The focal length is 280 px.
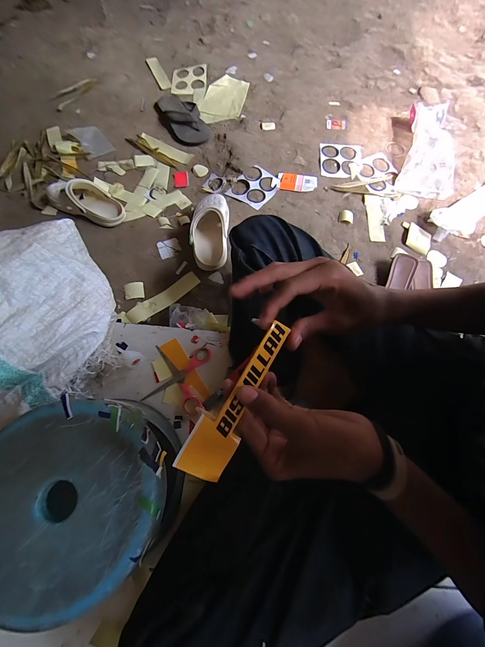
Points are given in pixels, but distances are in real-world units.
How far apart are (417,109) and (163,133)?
84.5 cm

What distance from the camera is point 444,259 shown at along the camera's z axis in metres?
0.771

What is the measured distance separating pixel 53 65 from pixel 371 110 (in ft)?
3.922

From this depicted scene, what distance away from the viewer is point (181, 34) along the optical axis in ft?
3.656

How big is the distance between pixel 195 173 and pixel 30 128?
1.943 feet

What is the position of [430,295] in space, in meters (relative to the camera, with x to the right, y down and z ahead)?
(0.223, -0.034, 0.326)

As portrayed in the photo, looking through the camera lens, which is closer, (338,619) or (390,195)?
(338,619)

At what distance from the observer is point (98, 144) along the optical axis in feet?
3.001

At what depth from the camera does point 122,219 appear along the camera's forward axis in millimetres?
798

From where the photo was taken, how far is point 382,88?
0.991m

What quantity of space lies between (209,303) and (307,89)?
2.930 ft

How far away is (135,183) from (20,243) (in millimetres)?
552

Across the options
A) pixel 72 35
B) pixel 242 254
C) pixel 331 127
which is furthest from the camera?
pixel 72 35

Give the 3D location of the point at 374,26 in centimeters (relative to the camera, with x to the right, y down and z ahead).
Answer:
(53.4, -120.3, 111.4)

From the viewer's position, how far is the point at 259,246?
1.622 ft

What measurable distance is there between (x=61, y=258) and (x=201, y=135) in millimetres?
710

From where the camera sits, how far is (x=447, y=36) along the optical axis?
113.0 centimetres

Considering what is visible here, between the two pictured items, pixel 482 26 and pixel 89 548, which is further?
pixel 482 26

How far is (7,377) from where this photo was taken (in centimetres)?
38.6

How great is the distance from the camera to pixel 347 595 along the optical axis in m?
0.314

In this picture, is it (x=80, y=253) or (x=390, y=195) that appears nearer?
(x=80, y=253)

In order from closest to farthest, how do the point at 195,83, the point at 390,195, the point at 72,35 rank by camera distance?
the point at 390,195
the point at 195,83
the point at 72,35

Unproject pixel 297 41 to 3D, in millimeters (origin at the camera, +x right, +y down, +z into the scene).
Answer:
(223, -1135, 1106)
